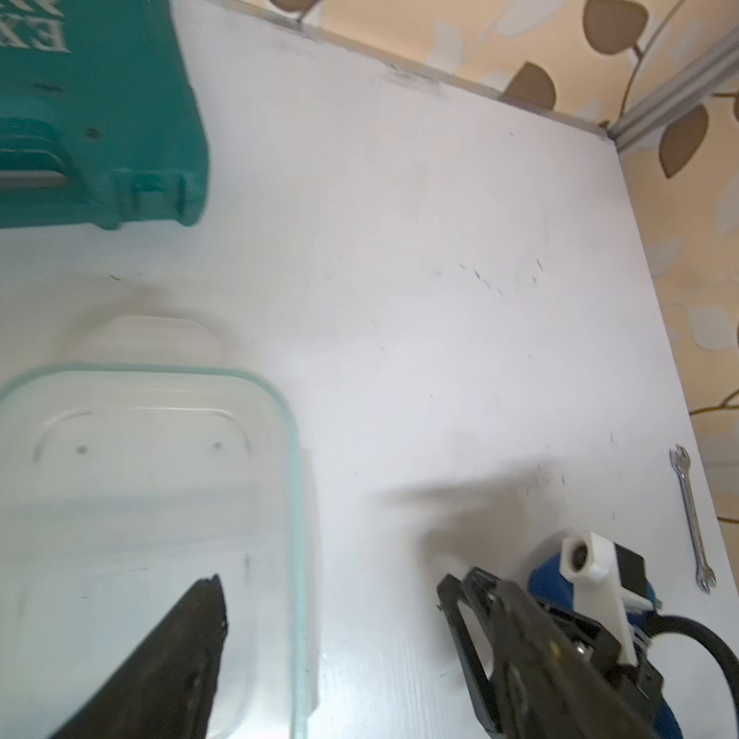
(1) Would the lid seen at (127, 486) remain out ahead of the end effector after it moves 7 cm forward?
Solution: Yes.
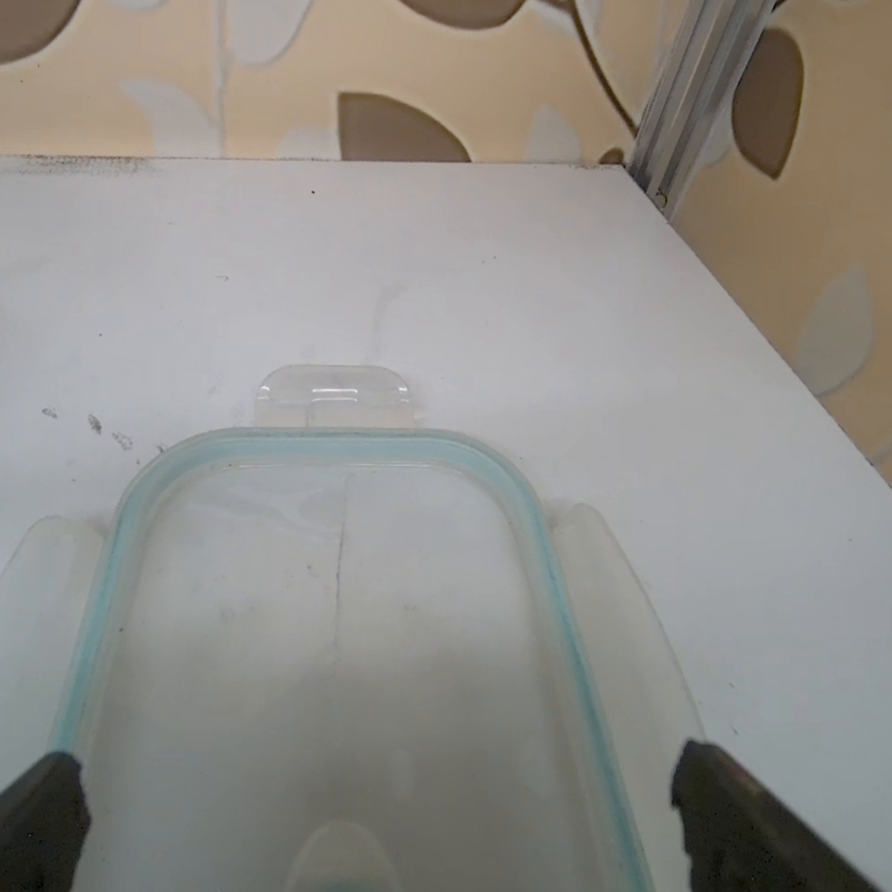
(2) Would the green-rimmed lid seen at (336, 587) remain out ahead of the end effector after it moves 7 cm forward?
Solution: Yes.
